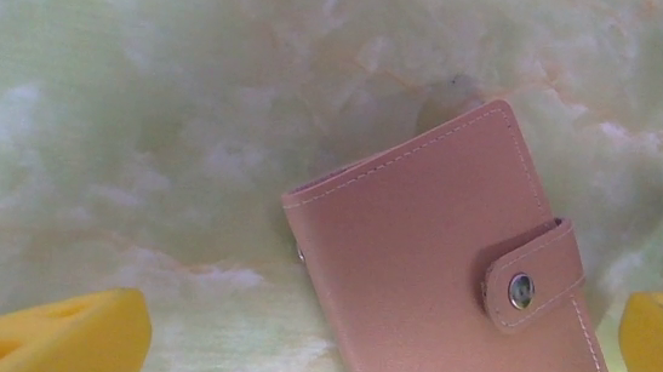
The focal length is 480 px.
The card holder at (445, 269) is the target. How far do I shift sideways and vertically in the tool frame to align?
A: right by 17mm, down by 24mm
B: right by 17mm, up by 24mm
A

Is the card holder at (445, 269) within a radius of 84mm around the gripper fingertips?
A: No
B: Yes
B

